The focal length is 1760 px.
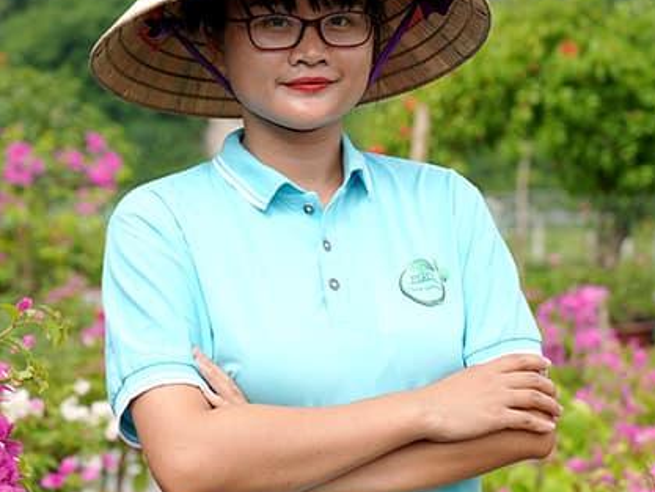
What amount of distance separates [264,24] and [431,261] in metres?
0.35

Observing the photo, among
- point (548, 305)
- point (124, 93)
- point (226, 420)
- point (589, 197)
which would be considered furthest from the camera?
point (589, 197)

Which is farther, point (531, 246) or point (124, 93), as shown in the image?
point (531, 246)

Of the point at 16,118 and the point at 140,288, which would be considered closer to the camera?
the point at 140,288

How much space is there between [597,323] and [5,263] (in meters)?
3.18

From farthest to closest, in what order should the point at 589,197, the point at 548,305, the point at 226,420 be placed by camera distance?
1. the point at 589,197
2. the point at 548,305
3. the point at 226,420

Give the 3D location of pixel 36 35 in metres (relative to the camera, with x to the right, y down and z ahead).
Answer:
(-5.90, -4.27, 35.69)

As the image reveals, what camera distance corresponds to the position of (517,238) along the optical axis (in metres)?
12.2

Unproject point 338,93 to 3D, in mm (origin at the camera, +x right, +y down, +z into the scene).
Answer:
(13, -183, 2123)

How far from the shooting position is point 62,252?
858cm

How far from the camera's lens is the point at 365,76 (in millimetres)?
2161

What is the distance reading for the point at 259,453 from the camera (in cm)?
191

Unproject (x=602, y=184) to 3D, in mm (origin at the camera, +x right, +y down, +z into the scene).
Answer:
(1955, -436, 12586)

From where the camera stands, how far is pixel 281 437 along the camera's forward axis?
1.91 m

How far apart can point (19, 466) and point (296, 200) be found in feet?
1.63

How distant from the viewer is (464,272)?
2.18 metres

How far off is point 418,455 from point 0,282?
7.08 meters

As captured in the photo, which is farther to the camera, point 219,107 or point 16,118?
point 16,118

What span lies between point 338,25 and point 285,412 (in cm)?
49

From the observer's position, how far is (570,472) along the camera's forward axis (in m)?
4.45

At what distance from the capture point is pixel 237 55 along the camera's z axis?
7.01 feet

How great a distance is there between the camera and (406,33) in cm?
246

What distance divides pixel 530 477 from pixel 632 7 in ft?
29.5
